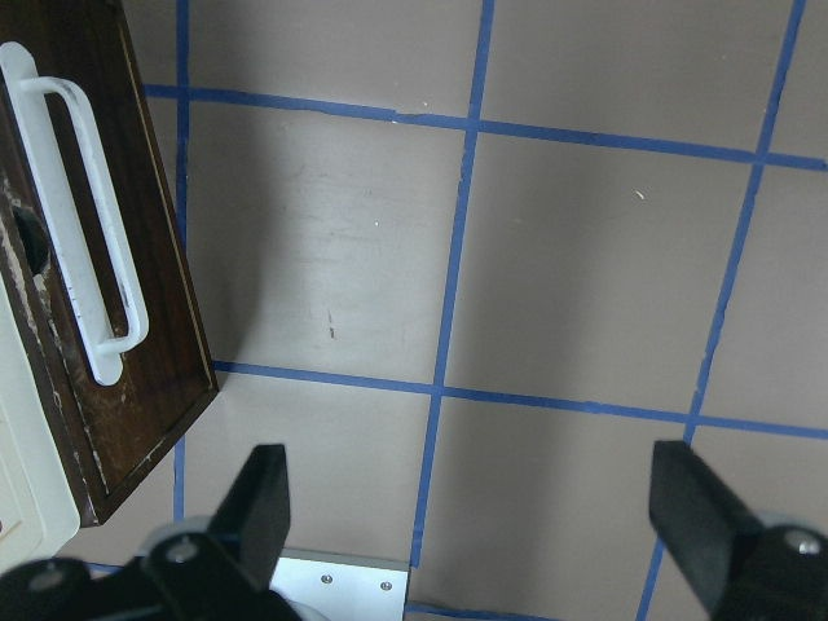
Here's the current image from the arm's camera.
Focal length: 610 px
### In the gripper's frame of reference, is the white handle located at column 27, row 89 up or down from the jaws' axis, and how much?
It's 12.1 cm up in the gripper's frame.

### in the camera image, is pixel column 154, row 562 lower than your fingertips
Yes.

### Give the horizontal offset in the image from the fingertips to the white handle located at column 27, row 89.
Just about 23.6 cm left.

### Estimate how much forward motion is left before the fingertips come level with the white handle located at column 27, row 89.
It's 19.8 cm.

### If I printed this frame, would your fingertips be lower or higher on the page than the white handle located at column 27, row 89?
In the frame, the fingertips appear lower than the white handle located at column 27, row 89.

